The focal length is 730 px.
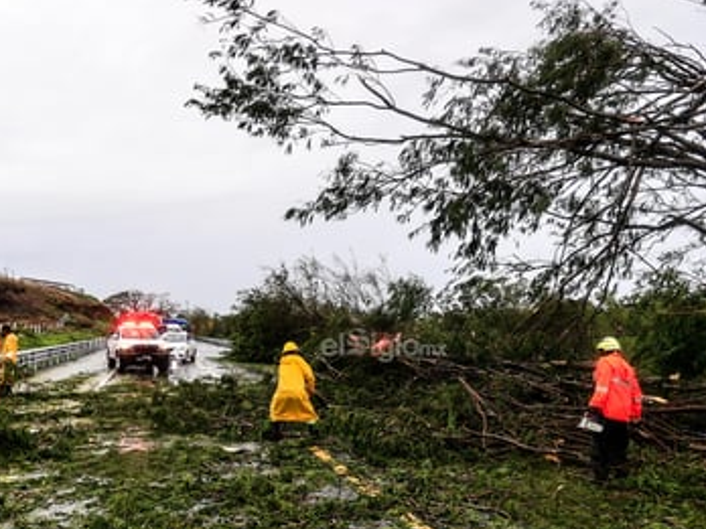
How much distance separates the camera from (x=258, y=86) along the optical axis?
36.0ft

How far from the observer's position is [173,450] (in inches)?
357

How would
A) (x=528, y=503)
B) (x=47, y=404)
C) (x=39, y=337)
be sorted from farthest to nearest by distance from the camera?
(x=39, y=337) > (x=47, y=404) > (x=528, y=503)

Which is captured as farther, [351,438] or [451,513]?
[351,438]

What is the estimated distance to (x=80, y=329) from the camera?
196 feet

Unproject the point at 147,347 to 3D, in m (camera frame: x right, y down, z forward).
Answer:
(-6.09, 2.46, 21.06)

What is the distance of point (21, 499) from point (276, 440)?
4.08m

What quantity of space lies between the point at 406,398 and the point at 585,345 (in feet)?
9.50

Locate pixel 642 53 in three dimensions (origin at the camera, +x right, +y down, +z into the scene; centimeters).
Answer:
(388, -284, 1004)

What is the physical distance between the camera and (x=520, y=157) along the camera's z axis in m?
10.4

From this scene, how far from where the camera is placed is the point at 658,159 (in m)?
9.84

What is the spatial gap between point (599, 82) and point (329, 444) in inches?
239

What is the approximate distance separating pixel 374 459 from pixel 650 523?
347 centimetres

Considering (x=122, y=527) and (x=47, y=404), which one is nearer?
(x=122, y=527)

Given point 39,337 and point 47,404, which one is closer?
point 47,404

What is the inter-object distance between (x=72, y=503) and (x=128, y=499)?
56 centimetres

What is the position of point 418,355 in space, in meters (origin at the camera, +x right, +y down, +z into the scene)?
(1.15, 1.62, 12.91)

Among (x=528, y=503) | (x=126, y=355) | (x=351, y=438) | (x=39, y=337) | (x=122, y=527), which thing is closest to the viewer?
(x=122, y=527)

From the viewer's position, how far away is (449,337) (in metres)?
12.3

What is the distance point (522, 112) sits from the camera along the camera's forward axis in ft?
33.1

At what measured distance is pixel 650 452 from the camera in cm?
886

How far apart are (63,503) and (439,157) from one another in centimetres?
702

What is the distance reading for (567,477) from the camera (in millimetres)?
7951
